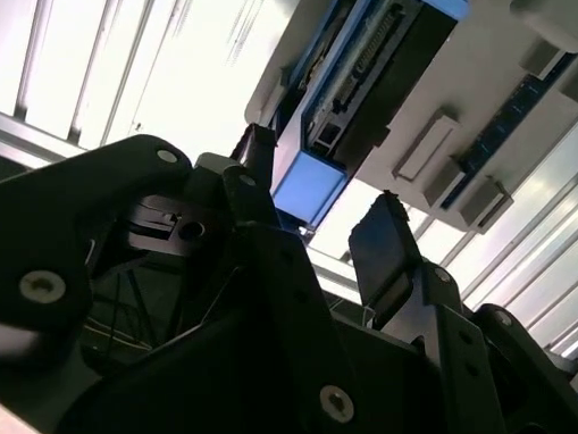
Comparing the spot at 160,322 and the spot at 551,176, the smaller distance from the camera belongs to the spot at 551,176.
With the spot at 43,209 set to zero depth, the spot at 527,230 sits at 0.303 m.
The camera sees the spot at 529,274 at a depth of 0.401 m.
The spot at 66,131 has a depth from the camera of 0.336 m.
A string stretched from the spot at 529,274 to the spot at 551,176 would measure 0.098 m.
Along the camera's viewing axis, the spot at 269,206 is 0.107 m out.
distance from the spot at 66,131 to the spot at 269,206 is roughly 0.287 m
